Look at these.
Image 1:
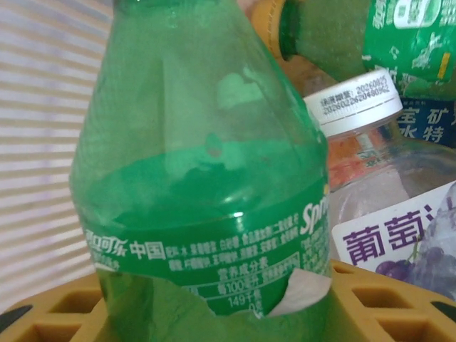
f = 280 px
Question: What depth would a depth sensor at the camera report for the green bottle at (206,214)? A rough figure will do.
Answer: ~47 mm.

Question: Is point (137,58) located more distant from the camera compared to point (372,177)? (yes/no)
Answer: No.

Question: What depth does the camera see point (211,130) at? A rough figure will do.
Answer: ~51 mm.

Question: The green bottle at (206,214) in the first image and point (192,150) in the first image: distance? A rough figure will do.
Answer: ~12 mm.

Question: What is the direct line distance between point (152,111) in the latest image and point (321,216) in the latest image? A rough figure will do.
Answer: ~41 mm.

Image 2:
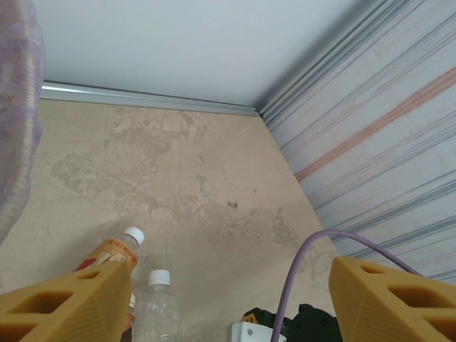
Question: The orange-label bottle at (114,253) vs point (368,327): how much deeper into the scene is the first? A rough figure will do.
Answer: ~292 mm.

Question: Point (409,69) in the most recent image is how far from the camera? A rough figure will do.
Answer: ~707 mm.

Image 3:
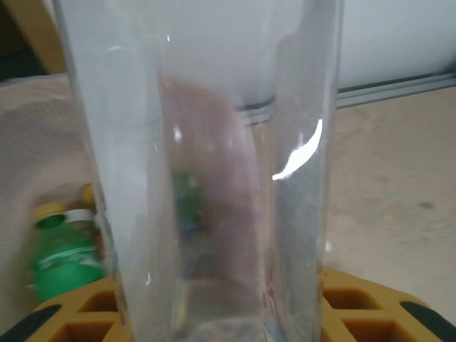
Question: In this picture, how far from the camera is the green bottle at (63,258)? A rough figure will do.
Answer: ~281 mm.

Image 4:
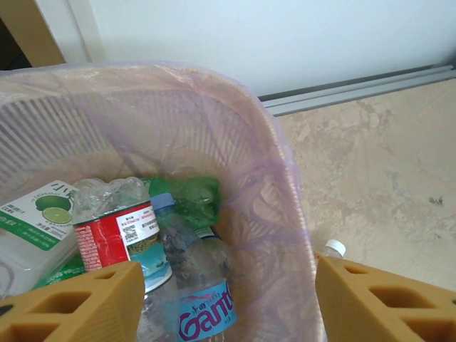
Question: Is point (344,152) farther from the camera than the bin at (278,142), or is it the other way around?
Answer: Point (344,152).

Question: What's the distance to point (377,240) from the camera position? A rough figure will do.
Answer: ~492 mm.

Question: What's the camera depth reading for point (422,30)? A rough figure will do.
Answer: ~660 mm.

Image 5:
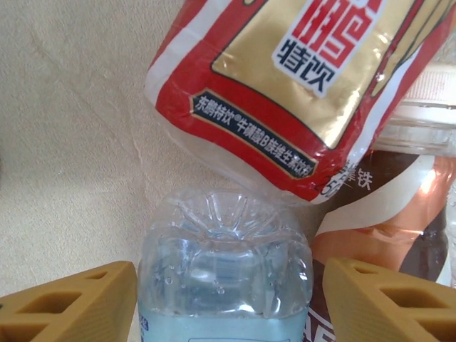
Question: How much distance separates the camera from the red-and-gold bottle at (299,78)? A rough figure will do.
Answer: ~55 mm.

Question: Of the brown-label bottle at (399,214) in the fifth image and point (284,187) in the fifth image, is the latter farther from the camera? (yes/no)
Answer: No.

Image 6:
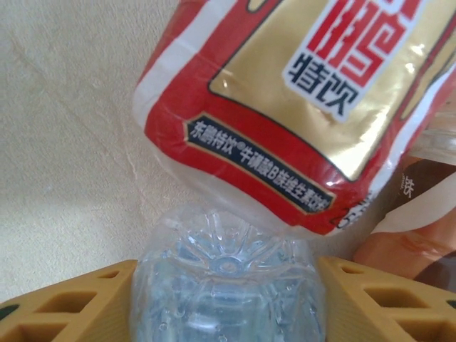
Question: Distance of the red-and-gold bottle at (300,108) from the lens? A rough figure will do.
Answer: ~46 mm.

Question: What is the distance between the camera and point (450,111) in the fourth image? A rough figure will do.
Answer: ~663 mm.

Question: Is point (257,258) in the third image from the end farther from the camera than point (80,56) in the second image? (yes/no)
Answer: No.

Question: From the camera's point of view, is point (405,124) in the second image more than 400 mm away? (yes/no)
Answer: Yes.

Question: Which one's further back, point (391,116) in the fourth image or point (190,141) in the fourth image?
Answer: Point (391,116) in the fourth image.

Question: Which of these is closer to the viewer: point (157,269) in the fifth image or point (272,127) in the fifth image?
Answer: Point (272,127) in the fifth image.

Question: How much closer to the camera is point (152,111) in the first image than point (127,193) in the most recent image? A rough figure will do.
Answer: 66 mm.

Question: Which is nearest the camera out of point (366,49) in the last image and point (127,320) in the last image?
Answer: Point (366,49) in the last image.

